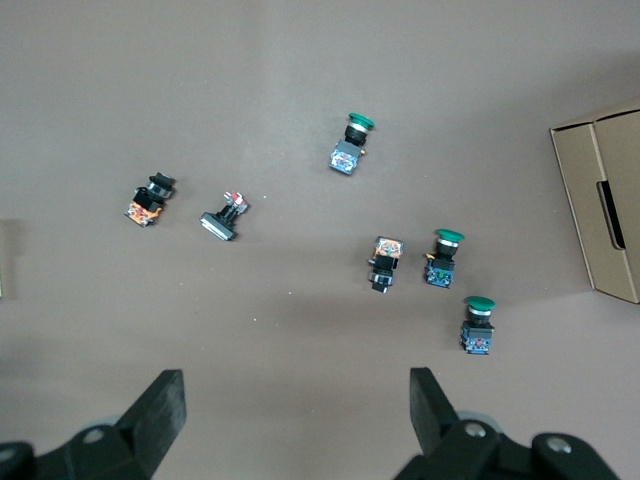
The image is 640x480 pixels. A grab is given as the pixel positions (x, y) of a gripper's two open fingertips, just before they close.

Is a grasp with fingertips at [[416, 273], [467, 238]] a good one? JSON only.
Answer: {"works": true}

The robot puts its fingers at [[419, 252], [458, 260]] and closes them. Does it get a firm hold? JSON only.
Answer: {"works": true}

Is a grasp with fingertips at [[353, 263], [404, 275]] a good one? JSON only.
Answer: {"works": true}

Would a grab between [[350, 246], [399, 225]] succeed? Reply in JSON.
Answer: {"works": false, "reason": "slips"}

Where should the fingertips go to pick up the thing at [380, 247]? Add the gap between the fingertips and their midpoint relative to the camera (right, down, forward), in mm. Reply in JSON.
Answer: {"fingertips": [[363, 285], [402, 238]], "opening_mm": 87, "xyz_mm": [86, 30, 557]}

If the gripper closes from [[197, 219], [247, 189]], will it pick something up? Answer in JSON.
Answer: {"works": true}

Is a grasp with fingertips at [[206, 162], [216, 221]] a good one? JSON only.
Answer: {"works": false, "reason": "finger_hits_object"}

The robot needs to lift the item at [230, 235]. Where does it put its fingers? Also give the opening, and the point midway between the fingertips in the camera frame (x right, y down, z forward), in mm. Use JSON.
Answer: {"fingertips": [[223, 186], [236, 244]], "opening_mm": 85, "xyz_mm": [-132, -37, 554]}

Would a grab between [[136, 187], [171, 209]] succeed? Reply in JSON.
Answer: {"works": true}

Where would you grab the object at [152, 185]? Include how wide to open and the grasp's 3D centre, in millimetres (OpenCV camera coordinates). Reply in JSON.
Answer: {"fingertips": [[130, 183], [177, 212]], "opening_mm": 79, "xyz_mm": [-242, -62, 554]}

